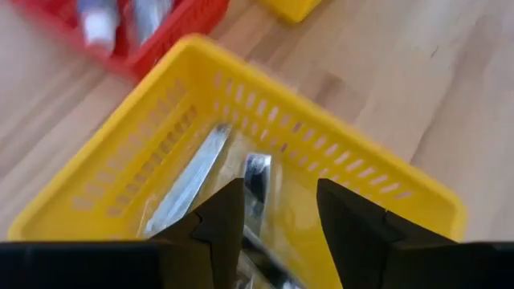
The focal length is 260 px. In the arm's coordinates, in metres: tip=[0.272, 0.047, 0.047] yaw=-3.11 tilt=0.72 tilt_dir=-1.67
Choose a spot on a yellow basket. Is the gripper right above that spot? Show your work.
Yellow basket: at (202, 91)
Going straight down, the gripper lands at: (268, 207)
Error right in the picture ≈ -0.040 m
Error up in the picture ≈ 0.062 m
Picture right, in the arm's axes = (cos(yaw), sin(yaw)) = (cos(-3.11), sin(-3.11)) = (-1.000, -0.032)
Picture up, in the arm's axes = (-sin(yaw), cos(yaw)) = (0.032, -1.000)
Move = error right × picture right + error up × picture up = -0.040 × (-1.000, -0.032) + 0.062 × (0.032, -1.000) = (0.042, -0.061) m
New position = tip + move = (0.272, 0.047) + (0.042, -0.061) = (0.314, -0.014) m
Length of the move = √(0.042² + (-0.061)²) = 0.074 m
Lined up (within 0.02 m)? 0.074 ≥ 0.02, so no
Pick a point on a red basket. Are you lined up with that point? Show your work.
Red basket: at (195, 16)
Going straight down, the gripper lands at: (268, 207)
Error right in the picture ≈ -0.046 m
Error up in the picture ≈ 0.102 m
Picture right, in the arm's axes = (cos(yaw), sin(yaw)) = (cos(-3.11), sin(-3.11)) = (-1.000, -0.032)
Picture up, in the arm's axes = (-sin(yaw), cos(yaw)) = (0.032, -1.000)
Move = error right × picture right + error up × picture up = -0.046 × (-1.000, -0.032) + 0.102 × (0.032, -1.000) = (0.049, -0.101) m
New position = tip + move = (0.272, 0.047) + (0.049, -0.101) = (0.321, -0.054) m
Length of the move = √(0.049² + (-0.101)²) = 0.112 m
Lined up (within 0.02 m)? 0.112 ≥ 0.02, so no
